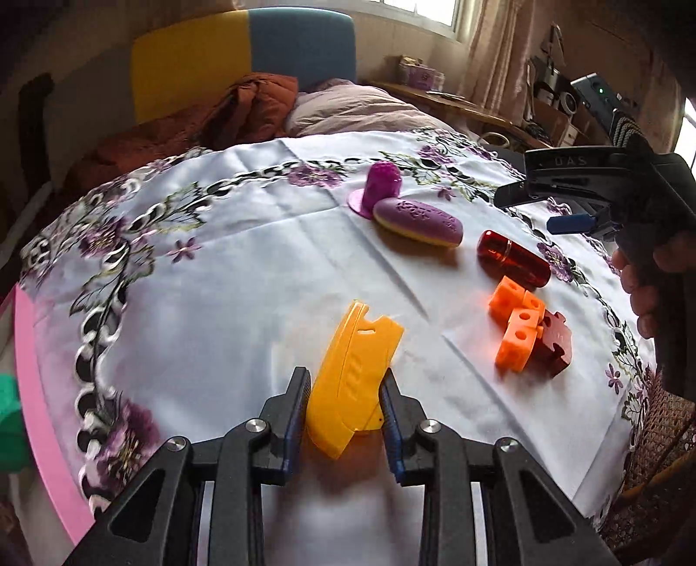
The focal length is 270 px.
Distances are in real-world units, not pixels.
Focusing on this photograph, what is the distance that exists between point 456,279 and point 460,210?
0.114 m

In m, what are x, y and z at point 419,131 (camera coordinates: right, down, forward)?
(0.158, -0.354, 0.449)

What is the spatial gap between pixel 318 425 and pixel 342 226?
6.23 inches

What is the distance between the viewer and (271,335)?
140mm

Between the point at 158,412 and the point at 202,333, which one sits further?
the point at 202,333

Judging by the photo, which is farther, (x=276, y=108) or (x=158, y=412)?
(x=276, y=108)

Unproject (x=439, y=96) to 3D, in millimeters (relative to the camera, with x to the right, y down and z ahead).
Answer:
(400, -855, 806)

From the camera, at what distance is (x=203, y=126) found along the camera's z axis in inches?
16.69

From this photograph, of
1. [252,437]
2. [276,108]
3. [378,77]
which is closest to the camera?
[252,437]

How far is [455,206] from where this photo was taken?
25.7cm

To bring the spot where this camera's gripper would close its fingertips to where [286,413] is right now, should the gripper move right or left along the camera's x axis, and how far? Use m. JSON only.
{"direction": "left", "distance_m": 0.019}

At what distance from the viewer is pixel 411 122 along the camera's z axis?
47.3 cm

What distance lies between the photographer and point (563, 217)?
18.6 centimetres

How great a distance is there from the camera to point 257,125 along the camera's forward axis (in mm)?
452

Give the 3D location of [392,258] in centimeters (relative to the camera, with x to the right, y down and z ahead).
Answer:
(3.6, -3.3, 19.0)

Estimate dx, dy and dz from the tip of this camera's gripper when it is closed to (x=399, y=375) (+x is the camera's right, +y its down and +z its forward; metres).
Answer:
(0.030, 0.002, 0.004)

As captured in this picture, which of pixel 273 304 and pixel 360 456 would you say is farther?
pixel 273 304

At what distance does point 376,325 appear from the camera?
0.396 feet

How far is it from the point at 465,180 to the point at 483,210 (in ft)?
0.245

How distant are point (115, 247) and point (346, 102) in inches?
21.57

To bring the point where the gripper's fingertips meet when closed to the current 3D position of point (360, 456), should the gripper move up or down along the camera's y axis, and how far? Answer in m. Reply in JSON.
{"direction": "down", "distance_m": 0.034}

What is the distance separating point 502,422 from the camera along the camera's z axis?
0.118 m

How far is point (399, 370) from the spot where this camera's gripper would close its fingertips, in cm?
3.1

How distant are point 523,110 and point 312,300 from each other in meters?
1.820

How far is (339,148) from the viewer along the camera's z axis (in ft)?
1.035

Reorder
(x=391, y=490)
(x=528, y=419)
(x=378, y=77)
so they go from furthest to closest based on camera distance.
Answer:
(x=378, y=77)
(x=528, y=419)
(x=391, y=490)

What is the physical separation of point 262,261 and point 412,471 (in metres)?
0.154
